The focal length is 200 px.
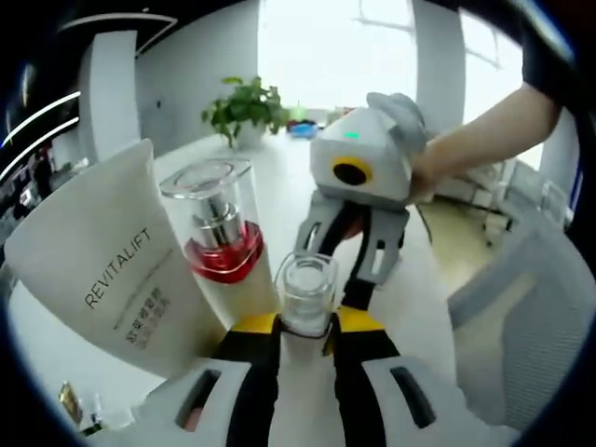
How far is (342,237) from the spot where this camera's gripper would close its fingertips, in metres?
0.079

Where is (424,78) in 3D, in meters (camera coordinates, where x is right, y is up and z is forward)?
(1.349, 1.601, 1.443)

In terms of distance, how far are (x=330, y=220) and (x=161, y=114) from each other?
3.496 meters

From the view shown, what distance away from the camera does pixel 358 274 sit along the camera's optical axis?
0.465 feet

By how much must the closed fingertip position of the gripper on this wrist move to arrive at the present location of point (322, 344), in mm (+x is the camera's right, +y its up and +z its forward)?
(22, -68, 43)

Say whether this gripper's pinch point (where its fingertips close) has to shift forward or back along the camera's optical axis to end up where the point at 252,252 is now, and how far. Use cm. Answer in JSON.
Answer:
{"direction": "back", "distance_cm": 2.6}

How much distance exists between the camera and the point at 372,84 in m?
1.692

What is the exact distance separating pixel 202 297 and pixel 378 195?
0.127m

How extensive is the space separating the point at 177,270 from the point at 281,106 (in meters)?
0.872

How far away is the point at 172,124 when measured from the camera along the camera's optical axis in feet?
7.546

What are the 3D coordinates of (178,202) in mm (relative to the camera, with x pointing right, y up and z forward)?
(-48, 8, 66)

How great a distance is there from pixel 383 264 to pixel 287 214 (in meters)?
0.243

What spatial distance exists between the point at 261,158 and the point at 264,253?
62.9 centimetres

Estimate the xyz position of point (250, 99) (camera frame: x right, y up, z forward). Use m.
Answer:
(-0.210, 0.495, 0.662)

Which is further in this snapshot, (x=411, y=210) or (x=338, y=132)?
(x=411, y=210)

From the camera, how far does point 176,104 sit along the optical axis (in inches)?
83.22

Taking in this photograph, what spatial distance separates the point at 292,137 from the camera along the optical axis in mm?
1013

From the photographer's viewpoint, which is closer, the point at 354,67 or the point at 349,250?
the point at 349,250

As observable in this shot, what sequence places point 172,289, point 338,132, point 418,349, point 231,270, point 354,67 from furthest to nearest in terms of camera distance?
1. point 354,67
2. point 418,349
3. point 338,132
4. point 231,270
5. point 172,289

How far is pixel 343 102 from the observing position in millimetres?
1903

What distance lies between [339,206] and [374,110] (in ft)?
0.281

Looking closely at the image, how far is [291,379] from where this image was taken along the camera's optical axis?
0.137 metres

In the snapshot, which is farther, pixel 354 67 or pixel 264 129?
pixel 354 67

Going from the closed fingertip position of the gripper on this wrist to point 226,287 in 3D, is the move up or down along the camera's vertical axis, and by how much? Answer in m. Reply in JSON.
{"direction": "up", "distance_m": 0.019}

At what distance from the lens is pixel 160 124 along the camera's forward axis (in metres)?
2.300

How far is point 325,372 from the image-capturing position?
0.142m

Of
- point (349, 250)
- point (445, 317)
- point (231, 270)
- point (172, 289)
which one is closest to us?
point (172, 289)
